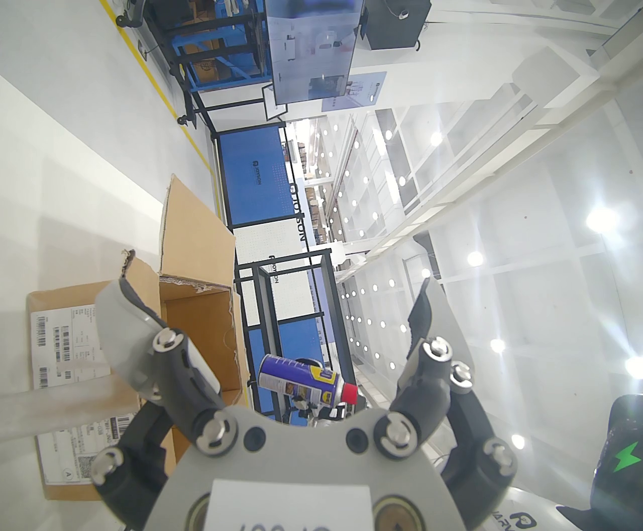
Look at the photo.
The distance between the lens and the box at (198, 261) is 0.4 m.
The distance between the lens and the spot at (481, 273) is 4.2 m.
The depth gap between the spot at (46, 333) and the farther spot at (175, 53) is 1.9 m.
Looking at the spot at (437, 143) and the spot at (430, 71), what sits nearer the lens is the spot at (430, 71).
From where the picture was taken, the spot at (393, 111) is about 4.2 m away.
